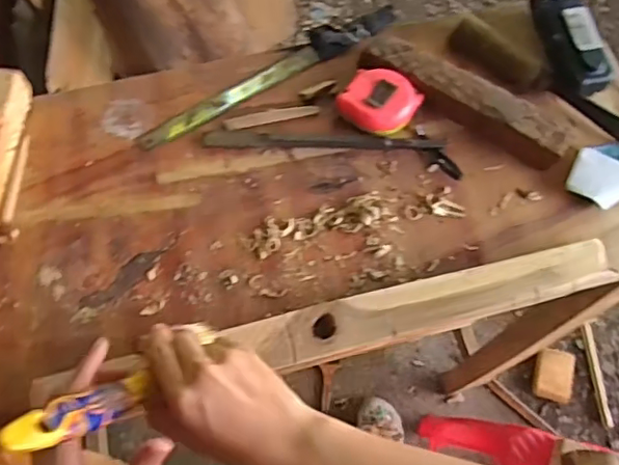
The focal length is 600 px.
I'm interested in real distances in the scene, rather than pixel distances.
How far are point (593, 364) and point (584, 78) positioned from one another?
1.01 meters

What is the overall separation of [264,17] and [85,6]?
0.43 m

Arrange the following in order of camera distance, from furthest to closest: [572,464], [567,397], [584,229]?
[567,397], [572,464], [584,229]

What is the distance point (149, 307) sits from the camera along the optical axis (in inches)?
20.58

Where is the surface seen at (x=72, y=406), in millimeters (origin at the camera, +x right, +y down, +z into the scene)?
(-136, 99, 343)

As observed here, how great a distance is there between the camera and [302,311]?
1.661 ft

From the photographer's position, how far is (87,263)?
1.774 feet

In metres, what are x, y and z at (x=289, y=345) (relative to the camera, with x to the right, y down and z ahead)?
(-0.017, 0.093, 0.497)

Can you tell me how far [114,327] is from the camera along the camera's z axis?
51.9 cm

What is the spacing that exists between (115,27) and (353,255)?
108.9 centimetres

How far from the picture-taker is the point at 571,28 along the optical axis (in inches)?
23.62

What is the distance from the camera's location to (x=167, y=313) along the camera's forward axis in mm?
522

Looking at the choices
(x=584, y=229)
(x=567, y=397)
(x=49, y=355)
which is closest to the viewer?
(x=49, y=355)

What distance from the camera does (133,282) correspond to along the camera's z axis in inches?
20.94

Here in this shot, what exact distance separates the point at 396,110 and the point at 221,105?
0.18 meters

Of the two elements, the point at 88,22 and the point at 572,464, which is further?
the point at 88,22

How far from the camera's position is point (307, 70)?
63.1 centimetres

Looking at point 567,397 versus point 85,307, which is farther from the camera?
point 567,397

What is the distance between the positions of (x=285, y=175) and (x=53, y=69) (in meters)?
0.96

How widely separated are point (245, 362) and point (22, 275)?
255 mm

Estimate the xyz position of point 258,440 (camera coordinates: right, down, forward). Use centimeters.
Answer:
(-3.2, 12.8, 37.1)

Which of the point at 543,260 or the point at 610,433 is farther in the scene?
the point at 610,433

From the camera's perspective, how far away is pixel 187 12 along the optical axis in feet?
4.25
